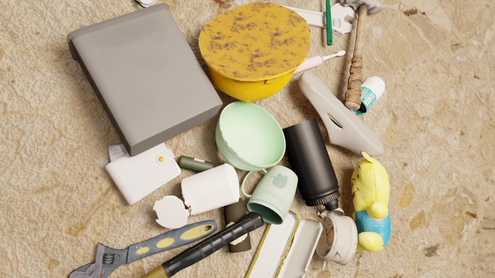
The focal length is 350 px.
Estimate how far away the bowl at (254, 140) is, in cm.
72.2
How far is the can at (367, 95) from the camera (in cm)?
87.9
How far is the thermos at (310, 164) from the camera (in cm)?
77.7
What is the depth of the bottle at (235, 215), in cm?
72.3
